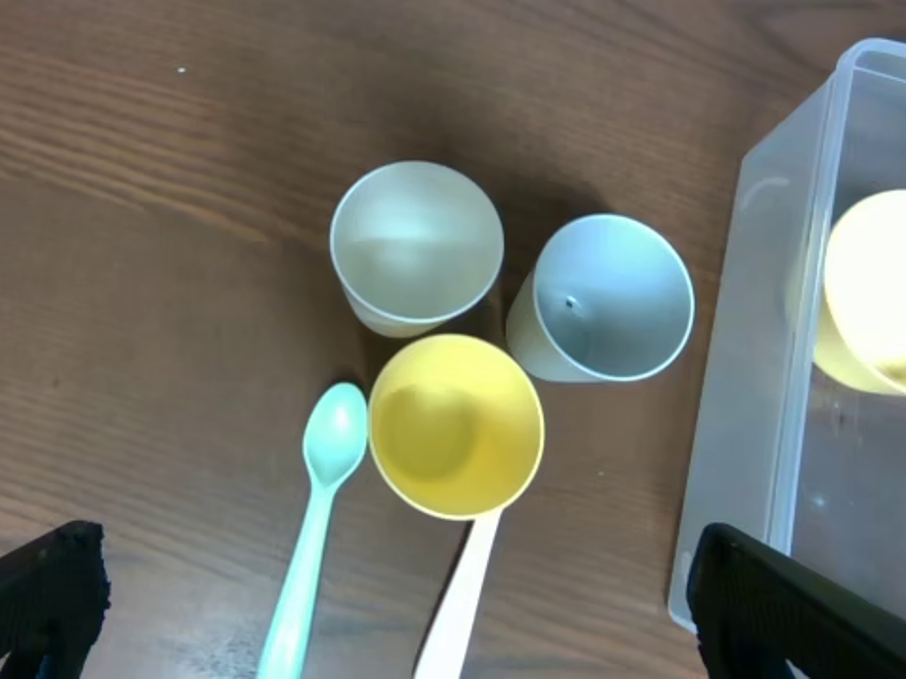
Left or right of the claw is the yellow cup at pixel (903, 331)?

right

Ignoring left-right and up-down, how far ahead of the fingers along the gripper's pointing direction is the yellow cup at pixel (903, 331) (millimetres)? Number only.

245

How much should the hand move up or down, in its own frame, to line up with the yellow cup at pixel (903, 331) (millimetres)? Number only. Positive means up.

-76

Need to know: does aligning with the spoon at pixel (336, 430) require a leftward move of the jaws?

Yep.

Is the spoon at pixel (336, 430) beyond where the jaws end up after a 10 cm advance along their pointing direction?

Yep.

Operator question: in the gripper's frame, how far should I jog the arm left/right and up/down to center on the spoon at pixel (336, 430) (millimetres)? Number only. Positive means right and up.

-27, -115

